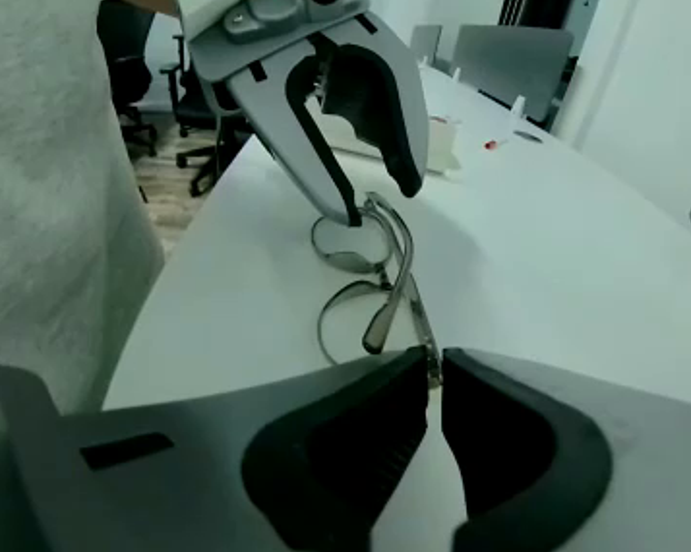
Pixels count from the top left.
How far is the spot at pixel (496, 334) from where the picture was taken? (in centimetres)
Around 15.1 centimetres

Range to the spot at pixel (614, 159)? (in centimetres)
Around 42.9 centimetres

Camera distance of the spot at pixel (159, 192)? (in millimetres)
Around 1518 millimetres

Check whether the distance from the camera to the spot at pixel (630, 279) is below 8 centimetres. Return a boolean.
False

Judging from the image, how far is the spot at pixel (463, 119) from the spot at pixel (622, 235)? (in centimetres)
Around 39.3 centimetres

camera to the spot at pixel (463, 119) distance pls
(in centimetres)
Around 49.3 centimetres

